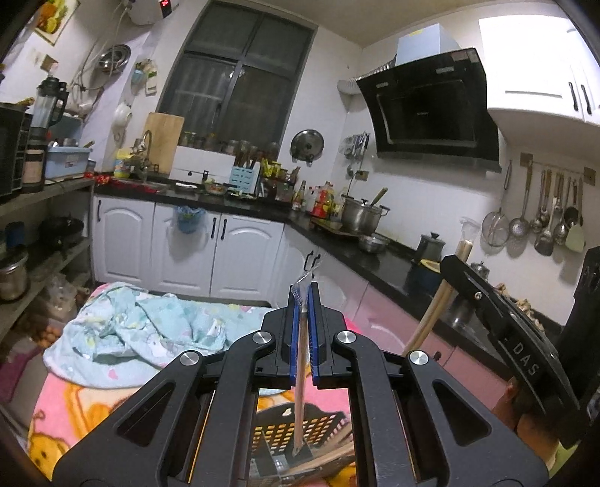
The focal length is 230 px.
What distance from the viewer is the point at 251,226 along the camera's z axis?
1.398 meters

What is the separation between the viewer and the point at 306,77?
174.9 cm

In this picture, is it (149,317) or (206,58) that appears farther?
(206,58)

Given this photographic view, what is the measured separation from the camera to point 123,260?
1.119 m

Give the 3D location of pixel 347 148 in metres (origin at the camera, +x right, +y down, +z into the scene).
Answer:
(0.418, -0.792, 1.889)

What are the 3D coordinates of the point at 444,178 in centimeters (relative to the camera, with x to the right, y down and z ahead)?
(80.1, -33.1, 107.1)

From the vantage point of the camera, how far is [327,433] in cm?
25.2

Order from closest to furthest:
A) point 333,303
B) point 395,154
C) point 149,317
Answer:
point 149,317
point 333,303
point 395,154

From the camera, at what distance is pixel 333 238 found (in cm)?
111.3

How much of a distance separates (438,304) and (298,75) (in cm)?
224.2

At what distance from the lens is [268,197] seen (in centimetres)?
183.3

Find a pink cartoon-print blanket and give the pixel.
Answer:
[63,408]

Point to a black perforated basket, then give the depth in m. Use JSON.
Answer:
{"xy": [289, 430], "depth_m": 0.226}

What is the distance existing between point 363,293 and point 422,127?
96.1 centimetres

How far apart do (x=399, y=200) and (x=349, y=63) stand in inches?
63.52

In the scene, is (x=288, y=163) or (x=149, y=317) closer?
(x=149, y=317)

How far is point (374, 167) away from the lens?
161.1 centimetres

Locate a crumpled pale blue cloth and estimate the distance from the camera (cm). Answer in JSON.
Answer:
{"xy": [142, 330], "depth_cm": 37.3}

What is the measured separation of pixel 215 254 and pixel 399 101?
1.447 meters

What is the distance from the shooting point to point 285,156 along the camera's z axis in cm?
189.7
